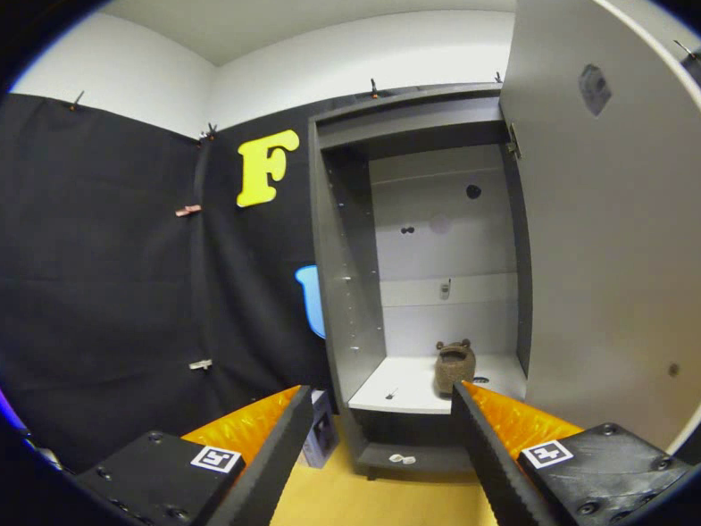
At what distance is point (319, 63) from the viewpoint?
0.95 metres

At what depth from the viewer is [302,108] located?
91.5 cm

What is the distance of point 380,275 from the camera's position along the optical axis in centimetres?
74.0

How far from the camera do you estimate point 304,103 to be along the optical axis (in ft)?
3.13

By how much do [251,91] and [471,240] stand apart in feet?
3.85

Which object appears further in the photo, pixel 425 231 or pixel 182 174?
pixel 182 174

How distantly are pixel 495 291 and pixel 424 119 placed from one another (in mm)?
474

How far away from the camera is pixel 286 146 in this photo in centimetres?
92.4

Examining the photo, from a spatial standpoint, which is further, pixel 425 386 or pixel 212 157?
pixel 212 157

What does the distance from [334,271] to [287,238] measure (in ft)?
1.52

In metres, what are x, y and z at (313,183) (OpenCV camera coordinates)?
(-0.063, -0.152, 0.471)

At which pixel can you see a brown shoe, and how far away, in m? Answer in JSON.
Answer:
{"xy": [454, 367], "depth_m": 0.472}

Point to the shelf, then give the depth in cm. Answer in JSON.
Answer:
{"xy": [413, 388], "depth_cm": 51.3}

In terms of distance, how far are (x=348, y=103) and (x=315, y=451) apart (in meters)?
1.18

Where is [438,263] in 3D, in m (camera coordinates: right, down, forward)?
(0.214, 0.000, 0.687)

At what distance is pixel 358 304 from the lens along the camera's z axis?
0.58 metres

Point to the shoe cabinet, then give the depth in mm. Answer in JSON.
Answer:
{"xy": [341, 289], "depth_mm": 516}

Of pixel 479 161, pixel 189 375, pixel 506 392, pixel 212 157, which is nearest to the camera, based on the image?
pixel 506 392

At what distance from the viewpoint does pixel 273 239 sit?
93.2 cm

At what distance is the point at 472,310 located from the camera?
661 mm
